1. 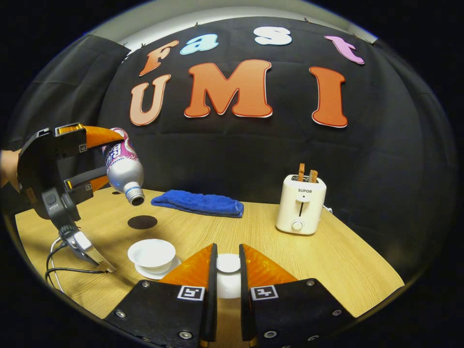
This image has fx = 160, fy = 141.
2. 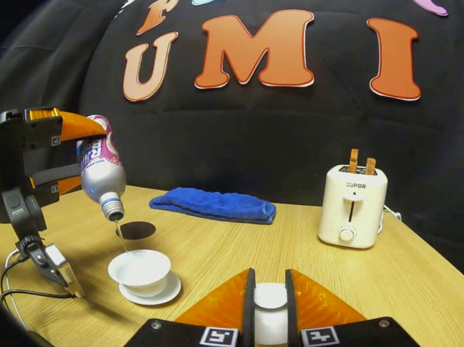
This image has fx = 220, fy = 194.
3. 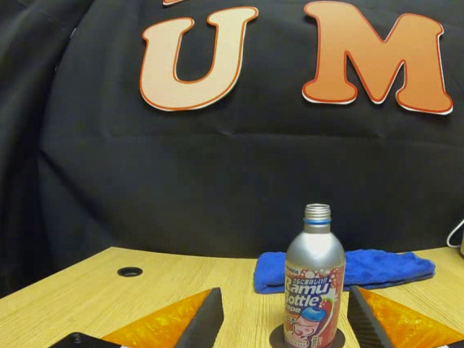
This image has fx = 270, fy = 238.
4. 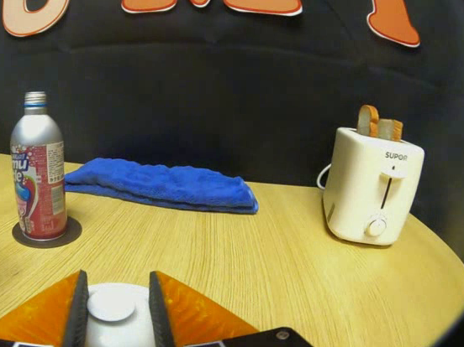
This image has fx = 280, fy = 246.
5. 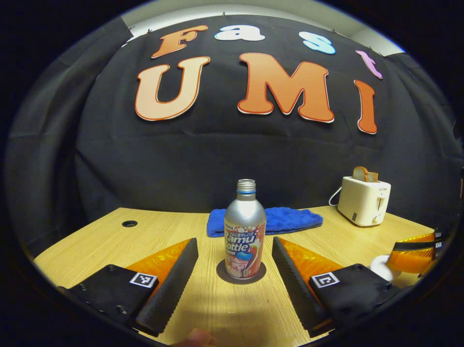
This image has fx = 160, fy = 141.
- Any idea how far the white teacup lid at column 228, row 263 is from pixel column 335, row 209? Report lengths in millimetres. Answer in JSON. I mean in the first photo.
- {"answer_mm": 603}
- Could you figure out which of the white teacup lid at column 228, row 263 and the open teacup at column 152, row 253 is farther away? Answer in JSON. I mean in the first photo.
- {"answer": "open teacup"}
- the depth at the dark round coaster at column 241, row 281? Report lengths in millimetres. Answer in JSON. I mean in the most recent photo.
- {"answer_mm": 186}
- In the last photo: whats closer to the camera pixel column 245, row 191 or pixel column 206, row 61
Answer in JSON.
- {"answer": "pixel column 245, row 191"}
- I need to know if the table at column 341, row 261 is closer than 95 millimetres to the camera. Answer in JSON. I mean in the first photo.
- {"answer": false}
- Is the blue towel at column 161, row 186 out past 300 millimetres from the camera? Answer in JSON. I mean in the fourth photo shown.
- {"answer": true}
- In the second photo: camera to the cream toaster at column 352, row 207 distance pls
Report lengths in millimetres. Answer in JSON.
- {"answer_mm": 324}
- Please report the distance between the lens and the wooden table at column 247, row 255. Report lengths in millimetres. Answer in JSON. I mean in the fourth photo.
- {"answer_mm": 323}
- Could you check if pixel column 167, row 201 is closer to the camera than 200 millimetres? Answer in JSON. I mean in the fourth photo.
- {"answer": false}
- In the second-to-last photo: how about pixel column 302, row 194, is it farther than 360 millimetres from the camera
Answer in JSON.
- {"answer": true}
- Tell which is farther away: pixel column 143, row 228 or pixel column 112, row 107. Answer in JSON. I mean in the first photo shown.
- {"answer": "pixel column 112, row 107"}
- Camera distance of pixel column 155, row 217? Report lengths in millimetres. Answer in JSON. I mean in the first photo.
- {"answer_mm": 443}
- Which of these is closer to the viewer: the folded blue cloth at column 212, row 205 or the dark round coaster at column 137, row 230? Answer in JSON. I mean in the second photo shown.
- {"answer": "dark round coaster"}
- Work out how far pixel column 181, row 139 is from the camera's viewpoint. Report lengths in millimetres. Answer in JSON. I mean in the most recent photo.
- {"answer_mm": 466}
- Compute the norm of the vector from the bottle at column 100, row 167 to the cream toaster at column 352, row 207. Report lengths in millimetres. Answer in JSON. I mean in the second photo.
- {"answer_mm": 393}
